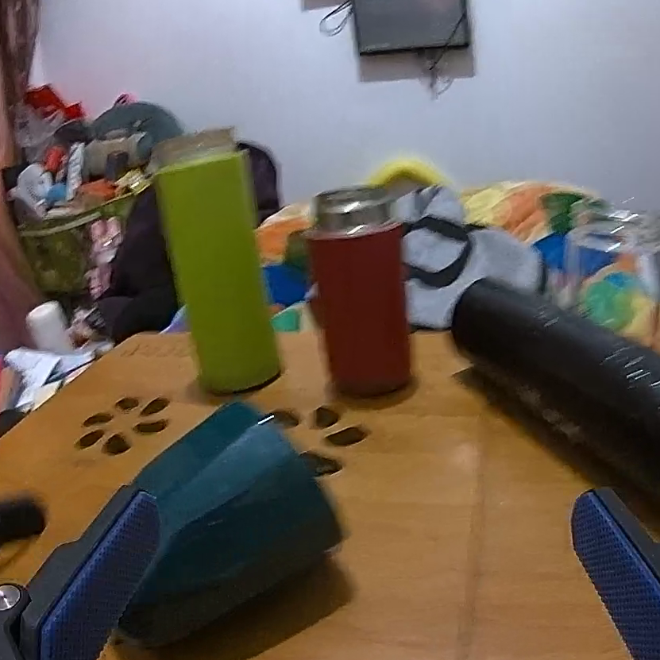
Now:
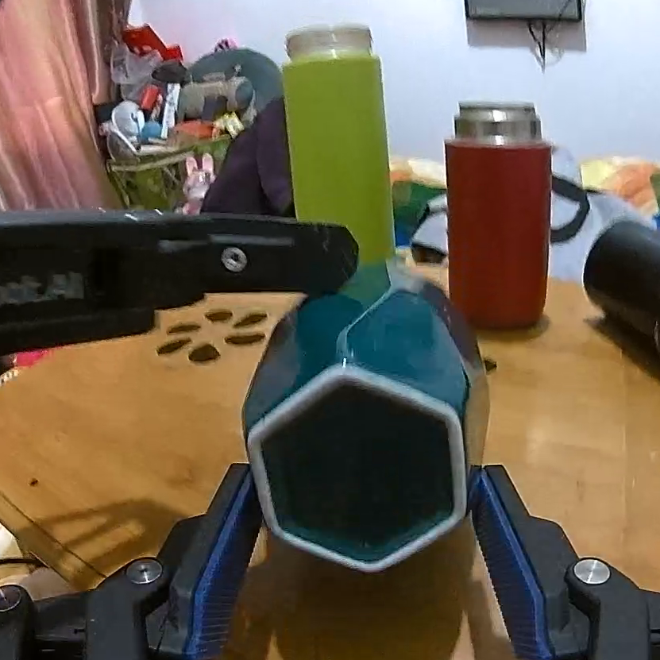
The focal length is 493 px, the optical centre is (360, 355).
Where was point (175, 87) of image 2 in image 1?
[78, 147]
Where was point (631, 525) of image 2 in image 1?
[478, 570]
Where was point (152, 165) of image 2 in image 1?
[61, 228]
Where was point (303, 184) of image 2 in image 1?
[185, 280]
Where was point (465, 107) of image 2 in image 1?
[322, 200]
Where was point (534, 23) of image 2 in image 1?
[424, 53]
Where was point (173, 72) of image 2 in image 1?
[76, 131]
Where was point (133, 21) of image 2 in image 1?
[34, 81]
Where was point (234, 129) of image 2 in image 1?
[137, 186]
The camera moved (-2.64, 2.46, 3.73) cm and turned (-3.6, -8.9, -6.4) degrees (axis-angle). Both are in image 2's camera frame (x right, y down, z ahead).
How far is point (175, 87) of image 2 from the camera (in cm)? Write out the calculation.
Same point in image 1: (78, 147)
Lens distortion: too large to triangulate
Estimated depth ≈ 175.3 cm
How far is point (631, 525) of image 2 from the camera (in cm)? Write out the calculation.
Same point in image 1: (478, 570)
Lens distortion: too large to triangulate
Estimated depth ≈ 14.6 cm
